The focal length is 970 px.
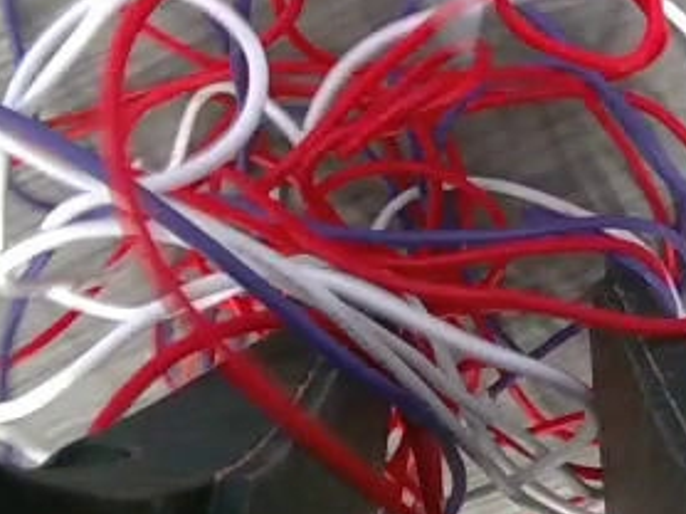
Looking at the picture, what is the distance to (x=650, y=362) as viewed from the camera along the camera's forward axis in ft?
0.329

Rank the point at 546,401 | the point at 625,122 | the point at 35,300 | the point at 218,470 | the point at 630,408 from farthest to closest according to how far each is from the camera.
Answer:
the point at 35,300
the point at 546,401
the point at 625,122
the point at 630,408
the point at 218,470

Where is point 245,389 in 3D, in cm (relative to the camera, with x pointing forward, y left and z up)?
(9.8, 0.9, -1.3)

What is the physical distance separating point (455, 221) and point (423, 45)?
0.028 meters

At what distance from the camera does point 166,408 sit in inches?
3.72

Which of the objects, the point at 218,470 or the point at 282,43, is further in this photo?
the point at 282,43

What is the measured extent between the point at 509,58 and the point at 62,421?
0.381 feet

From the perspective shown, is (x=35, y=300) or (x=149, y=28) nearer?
(x=149, y=28)

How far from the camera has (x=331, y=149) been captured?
14.2cm

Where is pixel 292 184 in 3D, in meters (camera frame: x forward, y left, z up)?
(0.148, 0.007, 0.011)

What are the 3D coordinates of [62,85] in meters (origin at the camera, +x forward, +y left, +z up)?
(0.164, 0.045, 0.028)

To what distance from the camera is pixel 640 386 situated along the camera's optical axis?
0.095m

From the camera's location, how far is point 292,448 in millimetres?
83

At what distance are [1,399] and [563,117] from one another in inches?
4.81

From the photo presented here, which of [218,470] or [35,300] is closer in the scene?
[218,470]

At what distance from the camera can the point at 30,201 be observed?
6.92 inches

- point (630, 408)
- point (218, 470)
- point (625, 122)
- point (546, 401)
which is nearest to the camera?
point (218, 470)

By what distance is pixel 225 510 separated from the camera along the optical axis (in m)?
0.065

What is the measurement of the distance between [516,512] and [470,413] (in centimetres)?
5.5

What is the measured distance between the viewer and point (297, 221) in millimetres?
133

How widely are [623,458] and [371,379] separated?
0.031m

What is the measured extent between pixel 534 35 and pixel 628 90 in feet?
0.063

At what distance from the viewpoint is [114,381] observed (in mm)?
192
